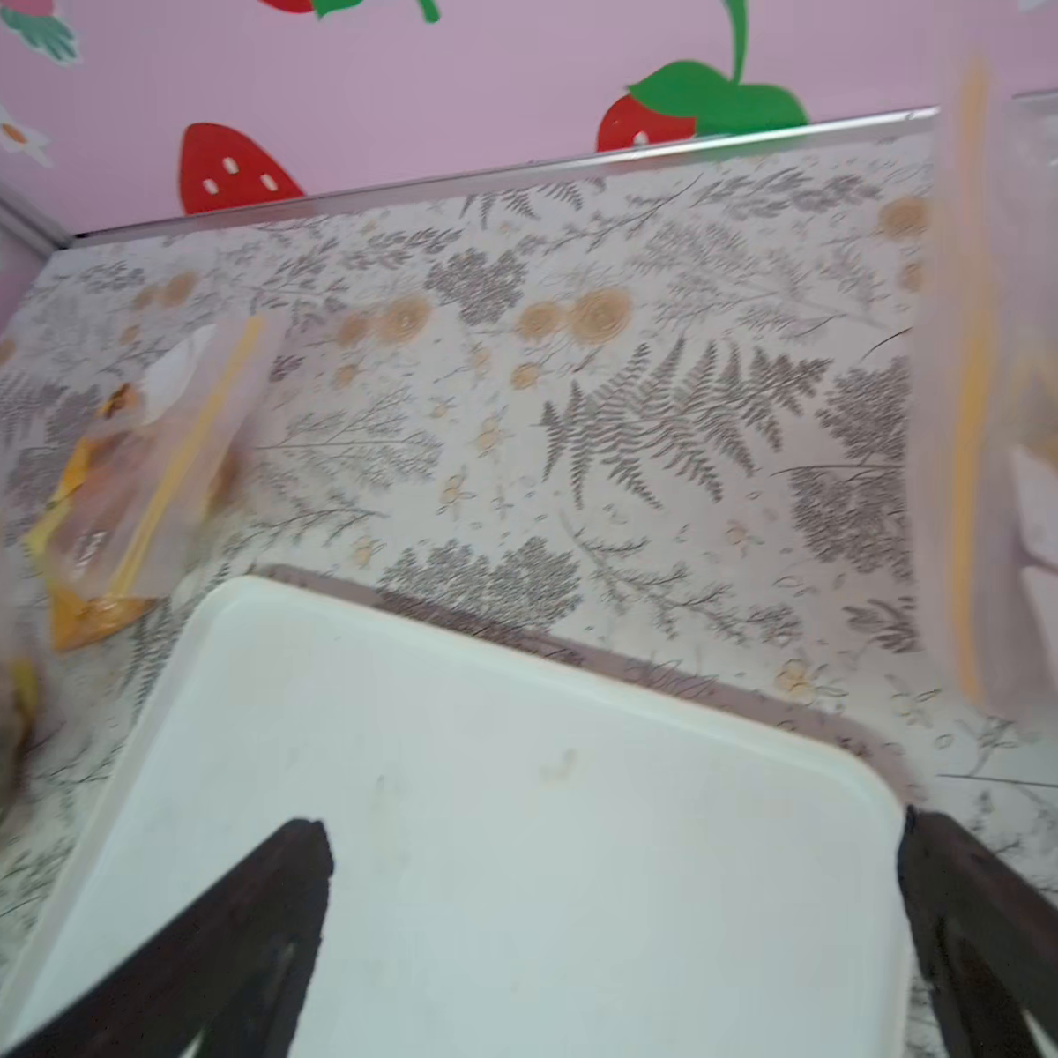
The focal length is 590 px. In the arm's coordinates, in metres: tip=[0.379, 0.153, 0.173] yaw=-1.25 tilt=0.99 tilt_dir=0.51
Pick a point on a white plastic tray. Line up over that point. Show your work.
White plastic tray: at (614, 879)
Spot straight below the gripper: (727, 861)
Gap right in the image ≈ -0.046 m
Gap up in the image ≈ -0.006 m
Image right, in the arm's axes = (cos(yaw), sin(yaw)) = (cos(-1.25), sin(-1.25)) = (0.315, -0.949)
Image up, in the arm's axes = (-sin(yaw), cos(yaw)) = (0.949, 0.315)
Move = gap right × image right + gap up × image up = -0.046 × (0.315, -0.949) + (-0.006) × (0.949, 0.315) = (-0.020, 0.042) m
New position = tip + move = (0.379, 0.153) + (-0.020, 0.042) = (0.359, 0.195) m
Distance to move = √((-0.020)² + 0.042²) = 0.047 m
Lined up before moving (within 0.02 m)? 0.047 ≥ 0.02, so no
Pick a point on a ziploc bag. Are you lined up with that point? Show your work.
Ziploc bag: at (156, 460)
Spot straight below the gripper: (727, 861)
Gap right in the image ≈ -0.270 m
Gap up in the image ≈ 0.169 m
Image right, in the arm's axes = (cos(yaw), sin(yaw)) = (cos(-1.25), sin(-1.25)) = (0.315, -0.949)
Image up, in the arm's axes = (-sin(yaw), cos(yaw)) = (0.949, 0.315)
Move = gap right × image right + gap up × image up = -0.270 × (0.315, -0.949) + 0.169 × (0.949, 0.315) = (0.075, 0.309) m
New position = tip + move = (0.379, 0.153) + (0.075, 0.309) = (0.454, 0.462) m
Distance to move = √(0.075² + 0.309²) = 0.318 m
Lined up (within 0.02 m)? 0.318 ≥ 0.02, so no
